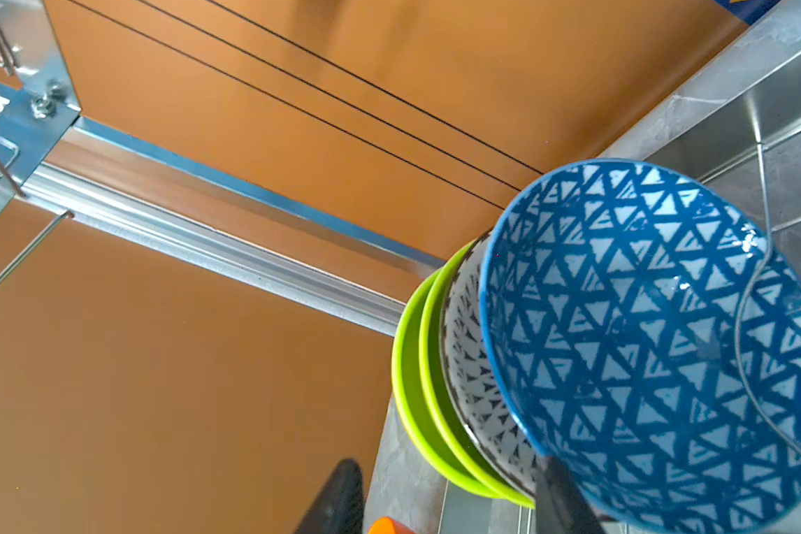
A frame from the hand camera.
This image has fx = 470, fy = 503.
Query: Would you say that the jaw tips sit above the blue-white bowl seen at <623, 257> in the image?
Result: no
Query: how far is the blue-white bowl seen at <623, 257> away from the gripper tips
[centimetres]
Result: about 13.1 cm
